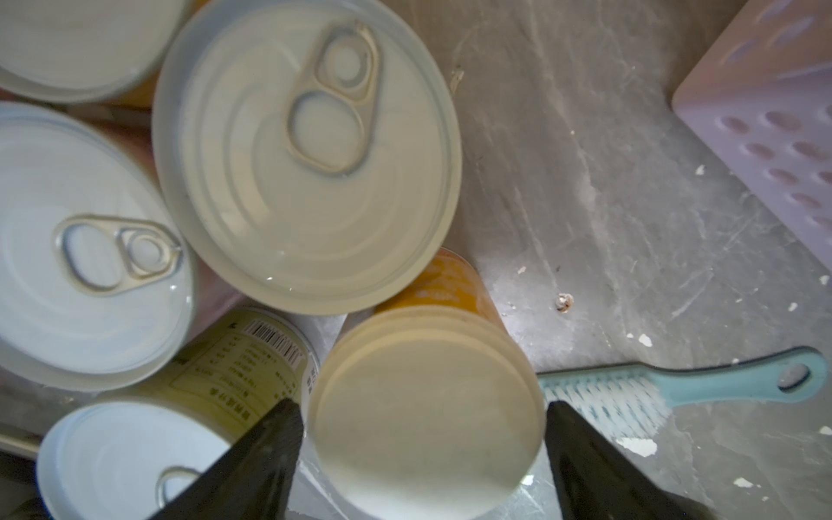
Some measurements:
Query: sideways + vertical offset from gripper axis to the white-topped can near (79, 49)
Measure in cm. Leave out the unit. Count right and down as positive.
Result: -7.9, -9.7
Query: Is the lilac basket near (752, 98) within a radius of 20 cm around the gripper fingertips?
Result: Yes.
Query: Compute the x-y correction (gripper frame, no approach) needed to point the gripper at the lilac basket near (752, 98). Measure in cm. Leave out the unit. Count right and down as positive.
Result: 10.7, -8.7
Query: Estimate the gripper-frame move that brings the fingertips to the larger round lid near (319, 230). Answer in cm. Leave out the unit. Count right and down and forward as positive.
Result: -2.6, -5.8, 0.9
